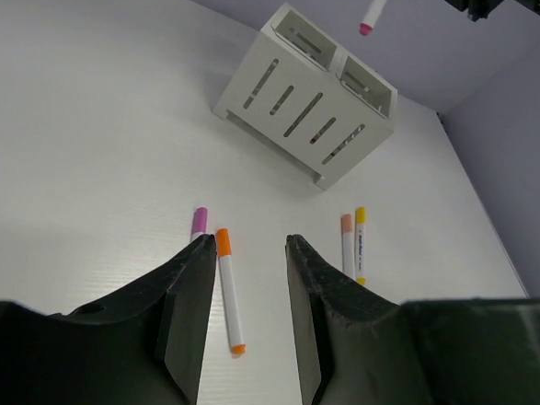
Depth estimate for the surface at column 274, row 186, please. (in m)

0.454

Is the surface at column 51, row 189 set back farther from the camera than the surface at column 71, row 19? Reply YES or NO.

NO

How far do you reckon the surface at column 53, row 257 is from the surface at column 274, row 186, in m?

0.256

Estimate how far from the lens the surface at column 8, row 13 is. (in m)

0.379

